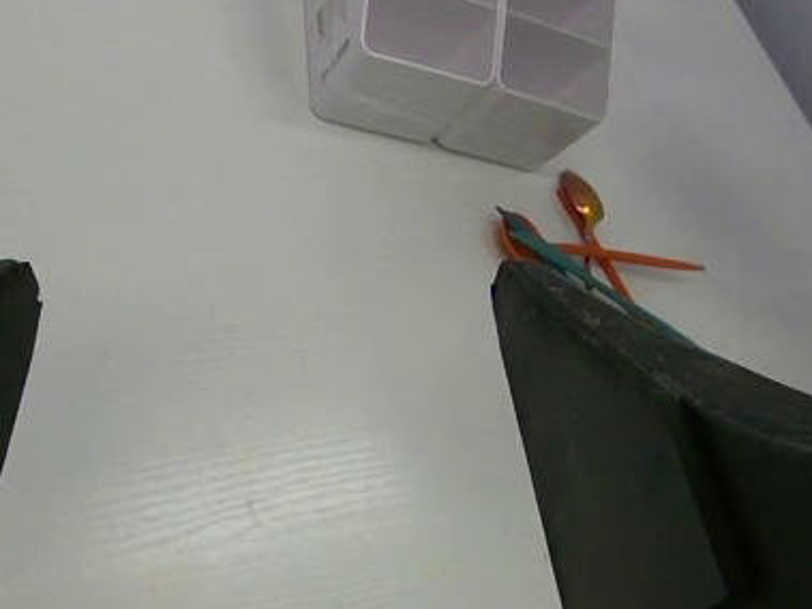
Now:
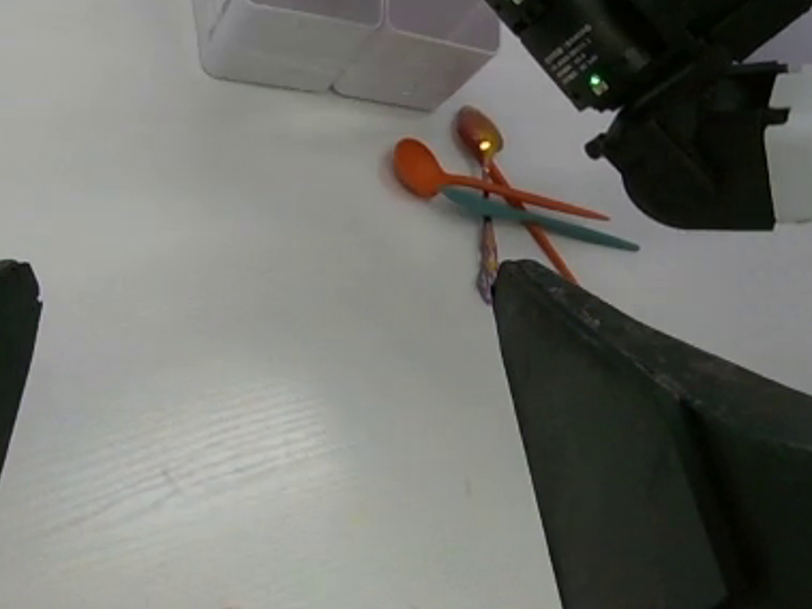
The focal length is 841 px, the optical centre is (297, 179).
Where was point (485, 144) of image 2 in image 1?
[584, 209]
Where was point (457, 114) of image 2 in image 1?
[558, 177]
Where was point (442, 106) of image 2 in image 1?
[543, 167]
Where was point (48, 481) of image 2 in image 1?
[137, 499]
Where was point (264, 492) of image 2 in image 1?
[342, 535]
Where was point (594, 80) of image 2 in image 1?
moved
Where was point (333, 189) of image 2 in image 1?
[429, 240]
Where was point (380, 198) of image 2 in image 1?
[473, 253]
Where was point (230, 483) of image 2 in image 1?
[309, 523]
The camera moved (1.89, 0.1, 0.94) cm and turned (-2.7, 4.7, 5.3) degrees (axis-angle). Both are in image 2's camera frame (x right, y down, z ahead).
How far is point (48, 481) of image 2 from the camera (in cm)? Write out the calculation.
Same point in image 1: (137, 499)
Lens distortion: small
With the camera's turn undone = (137, 499) rotated by (2.7, -4.7, -5.3) degrees = (96, 476)
Parallax in x = 96 - 48 = 48 px
Pixels from centre = 96 - 297 = -201 px
Depth = (focal length × move right - pixels from centre × move ahead) / parallax = (841 × 1.89 - (-201) × 0.94) / 48 = (1589.49 - (-188.94)) / 48 = 1778.43 / 48 = 37.1 cm
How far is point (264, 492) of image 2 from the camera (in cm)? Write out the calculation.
Same point in image 1: (342, 535)
Lens distortion: small
With the camera's turn undone = (342, 535) rotated by (2.7, -4.7, -5.3) degrees = (303, 486)
Parallax in x = 303 - 264 = 39 px
Pixels from centre = 303 - 297 = 6 px
Depth = (focal length × move right - pixels from centre × move ahead) / parallax = (841 × 1.89 - 6 × 0.94) / 39 = (1589.49 - 5.64) / 39 = 1583.85 / 39 = 40.6 cm
